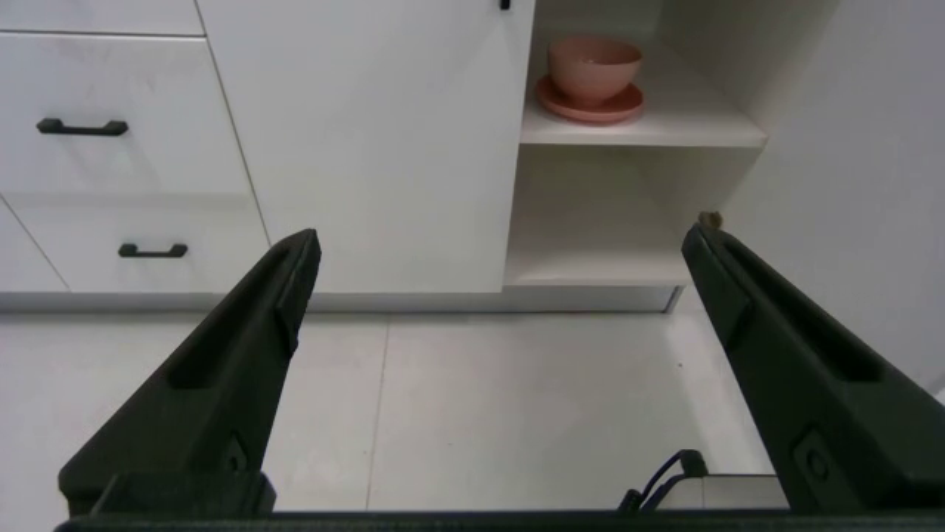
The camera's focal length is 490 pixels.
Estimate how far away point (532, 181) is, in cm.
106.1
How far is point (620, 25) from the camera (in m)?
1.061
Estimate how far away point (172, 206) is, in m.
0.725
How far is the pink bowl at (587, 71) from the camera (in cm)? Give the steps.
True size ≈ 12.8 cm
Opposite edges: (550, 71), (637, 71)
Size in pixels = 637 − 550 = 87 px
Depth = focal length × true size ÷ size in pixels = 490 × 12.8 ÷ 87 = 72.1 cm
